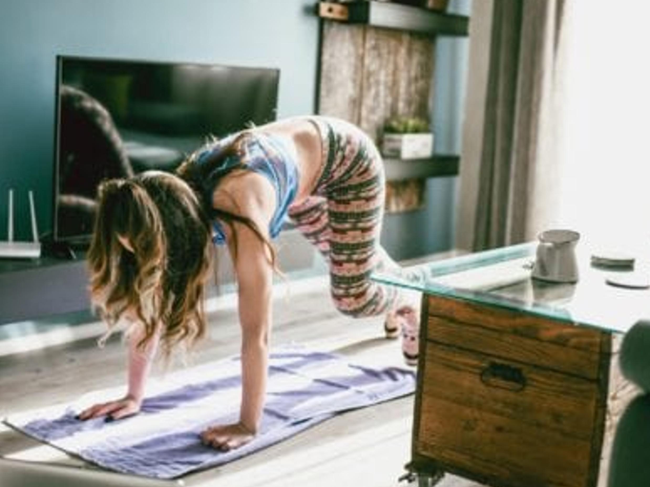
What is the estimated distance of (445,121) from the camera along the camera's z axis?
4969 millimetres

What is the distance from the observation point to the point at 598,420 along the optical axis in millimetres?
1900

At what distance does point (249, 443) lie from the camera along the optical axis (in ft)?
8.08

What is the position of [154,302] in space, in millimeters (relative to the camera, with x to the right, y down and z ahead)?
(-373, 130, 2083)

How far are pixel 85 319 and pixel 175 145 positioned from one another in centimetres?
71

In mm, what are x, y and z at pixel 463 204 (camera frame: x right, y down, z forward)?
(716, -203, 5059)

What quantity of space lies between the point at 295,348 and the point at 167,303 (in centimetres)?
128

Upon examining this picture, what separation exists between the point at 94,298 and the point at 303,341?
1.49 meters

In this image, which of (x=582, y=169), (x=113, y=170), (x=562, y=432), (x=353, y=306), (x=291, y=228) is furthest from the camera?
(x=582, y=169)

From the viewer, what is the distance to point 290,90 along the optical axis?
4135mm

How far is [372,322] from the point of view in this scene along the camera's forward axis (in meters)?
3.75

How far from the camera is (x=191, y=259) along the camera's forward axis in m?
2.07

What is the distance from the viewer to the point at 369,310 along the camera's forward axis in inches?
108

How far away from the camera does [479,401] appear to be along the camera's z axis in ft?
6.73

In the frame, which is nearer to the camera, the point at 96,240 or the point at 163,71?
the point at 96,240

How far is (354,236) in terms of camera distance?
262 cm

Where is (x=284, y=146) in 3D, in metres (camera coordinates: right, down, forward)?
(-0.10, -0.24, 2.35)

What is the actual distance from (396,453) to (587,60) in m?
2.59

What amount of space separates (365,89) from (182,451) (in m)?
2.45

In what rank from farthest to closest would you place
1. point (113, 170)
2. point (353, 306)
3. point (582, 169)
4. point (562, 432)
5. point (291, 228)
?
point (582, 169)
point (291, 228)
point (113, 170)
point (353, 306)
point (562, 432)

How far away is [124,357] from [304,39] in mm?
1692

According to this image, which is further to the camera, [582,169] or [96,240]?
[582,169]
